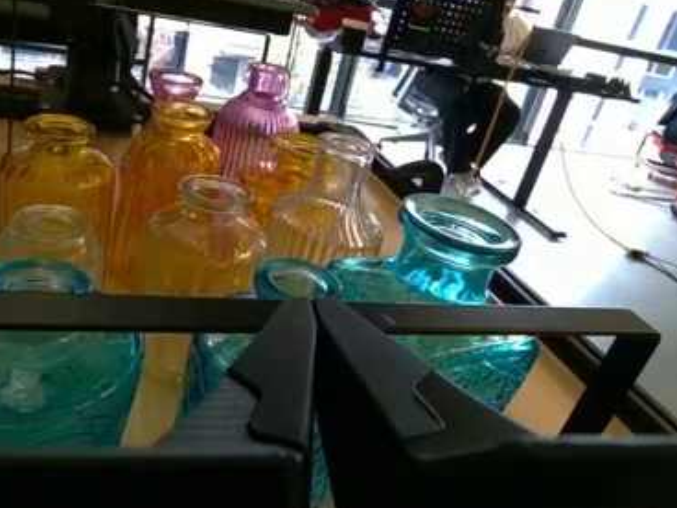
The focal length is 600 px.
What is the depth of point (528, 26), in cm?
279.3
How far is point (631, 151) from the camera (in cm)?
459.1
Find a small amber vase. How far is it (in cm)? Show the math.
Position in the image: (172, 153)
Endpoints: (108, 258), (205, 108)
Span in the image = sqrt((205 - 108)^2 + (258 - 108)^2) = 179 px
Physical span ≈ 10.7 cm
Distance = focal length * physical span / span in the image = 600 * 10.7 / 179 = 35.9 cm
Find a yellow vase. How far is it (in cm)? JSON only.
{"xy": [54, 173], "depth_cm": 31.0}
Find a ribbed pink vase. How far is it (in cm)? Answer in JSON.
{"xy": [254, 118], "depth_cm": 41.6}
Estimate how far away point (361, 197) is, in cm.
30.9
